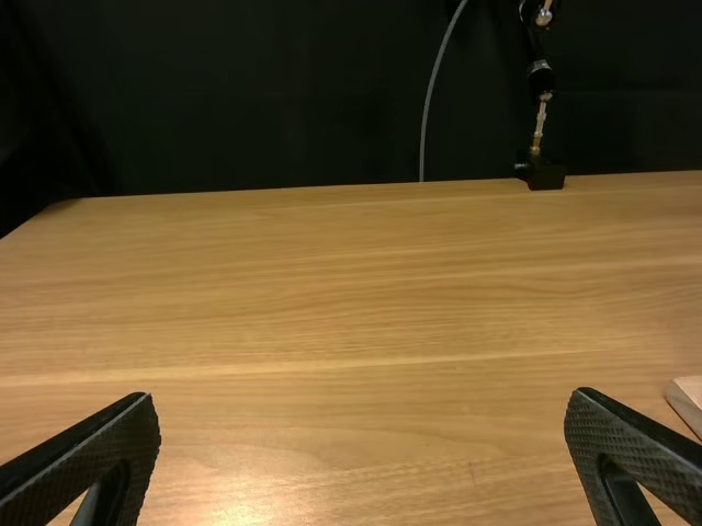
Operator: What's the depth of the spot at pixel (89, 246) in this frame in centimeters?
Robot: around 48.3 centimeters
Operator: Estimate the distance from the camera to the spot at pixel (135, 136). Give it in centimeters.
Robot: around 65.2 centimeters
Operator: Can you measure the spot at pixel (679, 175) to the spot at pixel (439, 247) in centimeters?
Robot: around 41.8 centimeters
